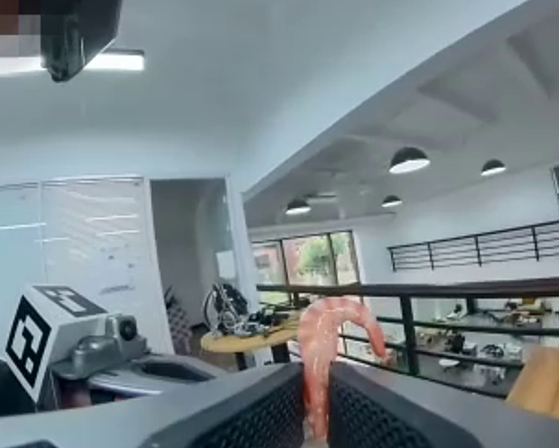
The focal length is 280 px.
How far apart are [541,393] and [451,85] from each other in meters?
3.913

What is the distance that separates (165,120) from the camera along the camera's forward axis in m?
2.558

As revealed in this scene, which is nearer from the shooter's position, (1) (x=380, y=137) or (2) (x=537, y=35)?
(2) (x=537, y=35)

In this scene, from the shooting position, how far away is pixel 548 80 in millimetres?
2741

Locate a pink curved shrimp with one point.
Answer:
[320,354]

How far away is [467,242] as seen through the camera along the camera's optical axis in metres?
4.909

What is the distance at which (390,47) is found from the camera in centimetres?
113.6

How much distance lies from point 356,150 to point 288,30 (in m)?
3.173

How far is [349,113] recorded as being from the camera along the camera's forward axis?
142.8 centimetres

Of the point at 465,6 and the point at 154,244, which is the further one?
the point at 154,244

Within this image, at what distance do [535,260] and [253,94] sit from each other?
5264 millimetres

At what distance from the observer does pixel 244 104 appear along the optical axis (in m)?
2.684

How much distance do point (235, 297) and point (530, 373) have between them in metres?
1.641

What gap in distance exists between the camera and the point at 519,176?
3.922 metres

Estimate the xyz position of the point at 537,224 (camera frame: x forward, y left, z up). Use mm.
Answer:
(3681, -4478, 42)

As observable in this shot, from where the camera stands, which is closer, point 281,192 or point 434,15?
point 434,15

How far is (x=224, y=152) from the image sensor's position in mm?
2777

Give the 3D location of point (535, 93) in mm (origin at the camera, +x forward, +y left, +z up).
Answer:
(3072, -3909, 2122)
